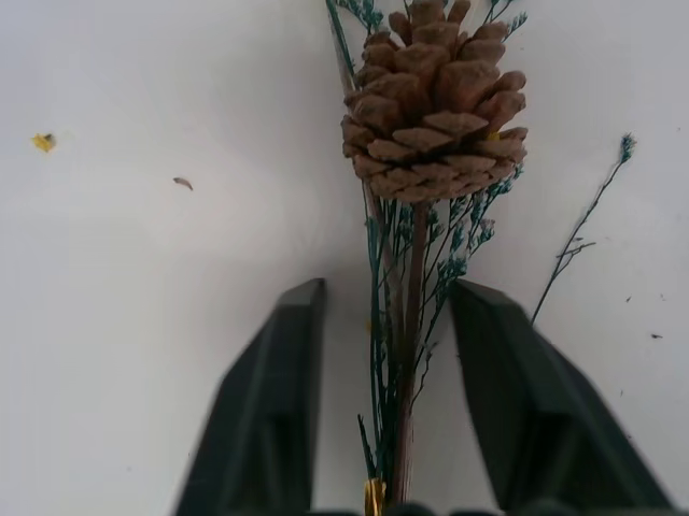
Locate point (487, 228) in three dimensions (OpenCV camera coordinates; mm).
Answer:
(37, -8, 110)

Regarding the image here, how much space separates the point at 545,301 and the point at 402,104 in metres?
0.062

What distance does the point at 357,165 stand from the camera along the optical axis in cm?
9.5

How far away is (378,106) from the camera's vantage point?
0.090 m

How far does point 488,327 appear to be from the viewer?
8.3cm

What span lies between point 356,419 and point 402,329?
0.024m

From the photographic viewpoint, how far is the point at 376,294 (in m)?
0.103

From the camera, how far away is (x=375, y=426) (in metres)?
0.097

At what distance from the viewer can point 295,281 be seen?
10.8 cm

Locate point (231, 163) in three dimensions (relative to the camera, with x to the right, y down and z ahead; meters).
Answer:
(-0.030, -0.026, 0.115)

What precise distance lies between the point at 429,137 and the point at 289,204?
1.65 inches

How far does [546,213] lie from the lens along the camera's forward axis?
0.114 meters

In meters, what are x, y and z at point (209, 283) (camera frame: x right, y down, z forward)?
(-0.035, 0.006, 0.110)

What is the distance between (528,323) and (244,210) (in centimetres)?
7.4

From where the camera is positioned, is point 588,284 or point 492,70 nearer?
point 492,70

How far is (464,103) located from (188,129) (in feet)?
0.242

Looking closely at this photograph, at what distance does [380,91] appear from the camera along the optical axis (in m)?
0.090

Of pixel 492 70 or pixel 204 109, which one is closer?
pixel 492 70

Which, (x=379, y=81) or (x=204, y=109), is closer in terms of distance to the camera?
(x=379, y=81)

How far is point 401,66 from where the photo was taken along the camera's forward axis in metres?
0.091

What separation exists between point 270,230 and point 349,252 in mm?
21
